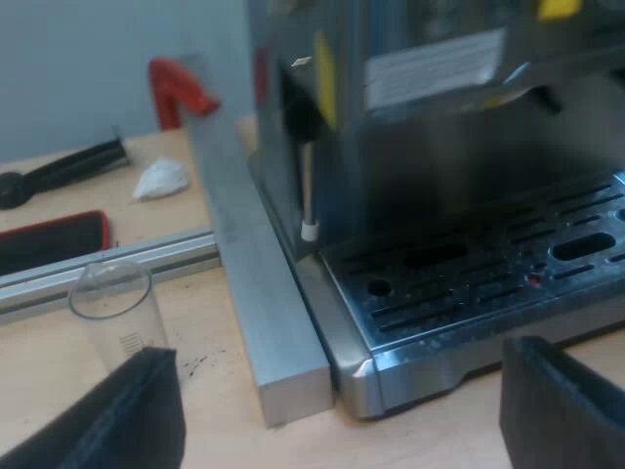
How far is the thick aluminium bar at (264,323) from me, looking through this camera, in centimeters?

43.6 cm or so.

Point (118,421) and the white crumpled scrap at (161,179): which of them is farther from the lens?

Farther: the white crumpled scrap at (161,179)

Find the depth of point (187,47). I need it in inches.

About 32.8 in from the camera.

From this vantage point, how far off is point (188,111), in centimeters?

Point (188,111) sits about 68.8 cm away.

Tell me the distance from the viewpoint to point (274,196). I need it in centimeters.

I'd say 52.9 cm.

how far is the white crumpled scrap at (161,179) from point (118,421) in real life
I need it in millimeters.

579 mm

